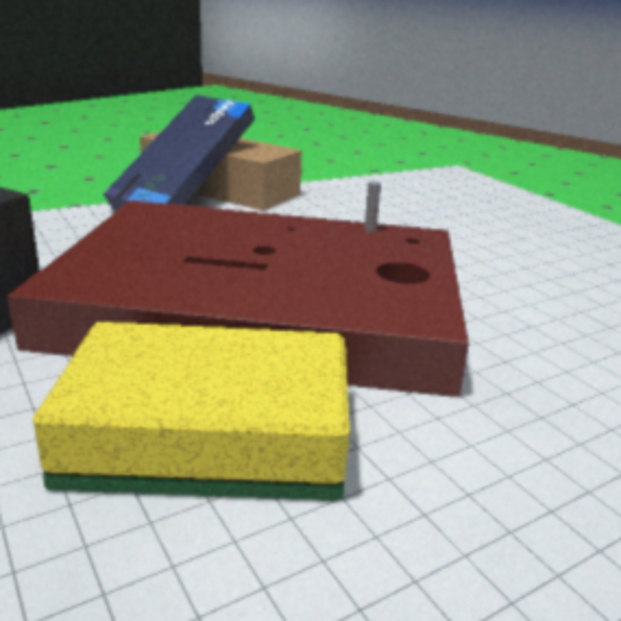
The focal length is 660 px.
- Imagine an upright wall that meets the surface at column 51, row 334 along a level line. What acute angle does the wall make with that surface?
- approx. 0°
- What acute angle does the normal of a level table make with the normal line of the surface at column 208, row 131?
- approx. 29°
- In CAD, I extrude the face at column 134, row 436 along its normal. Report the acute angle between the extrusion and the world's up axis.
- approx. 88°
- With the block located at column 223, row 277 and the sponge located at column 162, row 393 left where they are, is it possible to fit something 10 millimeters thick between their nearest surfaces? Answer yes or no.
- no
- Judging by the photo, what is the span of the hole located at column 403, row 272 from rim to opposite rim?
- approx. 24 millimeters
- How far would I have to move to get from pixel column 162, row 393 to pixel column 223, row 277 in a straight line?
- approx. 89 millimeters
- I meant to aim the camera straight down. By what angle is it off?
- approx. 63°
